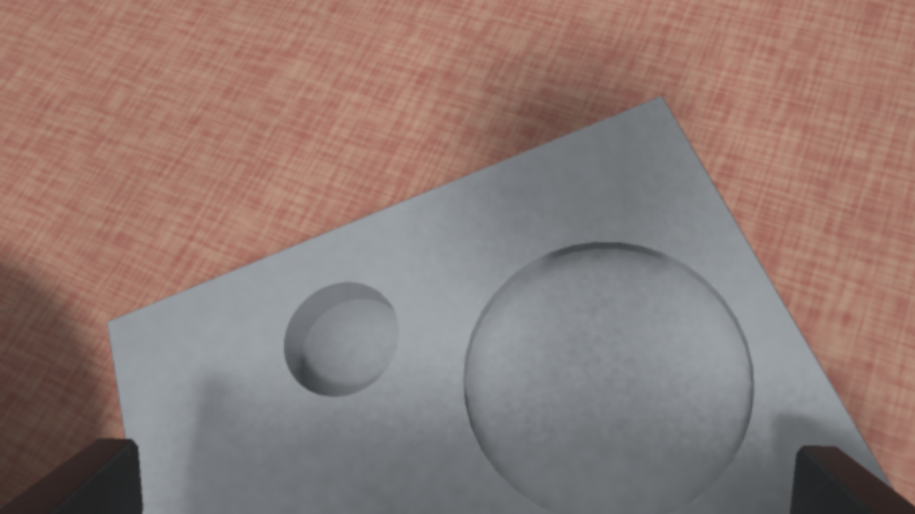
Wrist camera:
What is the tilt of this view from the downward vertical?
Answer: 26 degrees
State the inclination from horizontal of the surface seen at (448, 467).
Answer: 0 degrees
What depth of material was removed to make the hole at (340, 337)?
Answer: 1 cm
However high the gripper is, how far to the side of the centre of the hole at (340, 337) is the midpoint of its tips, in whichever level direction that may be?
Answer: 4 cm
